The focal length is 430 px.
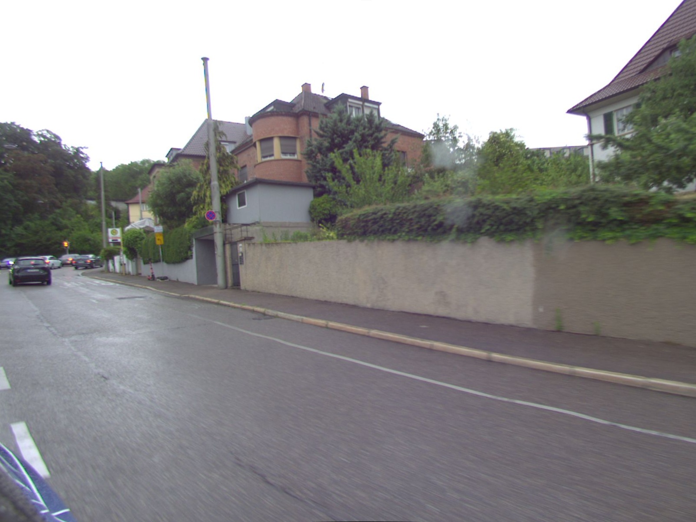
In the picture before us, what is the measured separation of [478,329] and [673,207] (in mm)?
4054

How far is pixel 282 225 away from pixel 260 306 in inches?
314

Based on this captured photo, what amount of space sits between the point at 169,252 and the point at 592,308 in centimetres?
2157

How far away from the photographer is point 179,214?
2492 cm

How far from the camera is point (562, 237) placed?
808cm

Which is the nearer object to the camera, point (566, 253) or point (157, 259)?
point (566, 253)

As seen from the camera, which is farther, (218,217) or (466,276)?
(218,217)

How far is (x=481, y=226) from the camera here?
30.2 feet

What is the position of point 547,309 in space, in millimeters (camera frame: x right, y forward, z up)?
(3872, 8241, -918)

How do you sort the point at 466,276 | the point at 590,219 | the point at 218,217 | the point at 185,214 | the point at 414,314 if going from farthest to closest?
the point at 185,214 → the point at 218,217 → the point at 414,314 → the point at 466,276 → the point at 590,219

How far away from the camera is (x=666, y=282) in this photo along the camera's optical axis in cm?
711

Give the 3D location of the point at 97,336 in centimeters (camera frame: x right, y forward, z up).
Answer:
(-534, 956, -158)

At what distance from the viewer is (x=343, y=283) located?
12.4m

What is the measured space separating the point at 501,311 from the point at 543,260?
132 centimetres

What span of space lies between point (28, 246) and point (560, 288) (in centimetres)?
9002

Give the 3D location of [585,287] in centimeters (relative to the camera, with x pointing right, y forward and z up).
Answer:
(440, 784, -49)

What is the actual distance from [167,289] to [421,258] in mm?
15585

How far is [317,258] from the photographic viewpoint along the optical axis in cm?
1339

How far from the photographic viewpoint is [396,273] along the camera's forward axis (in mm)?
10762

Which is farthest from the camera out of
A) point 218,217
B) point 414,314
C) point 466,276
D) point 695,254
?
point 218,217

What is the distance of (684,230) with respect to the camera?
23.0 feet

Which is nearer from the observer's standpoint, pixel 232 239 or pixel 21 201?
pixel 232 239

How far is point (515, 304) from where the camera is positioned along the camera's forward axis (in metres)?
8.64
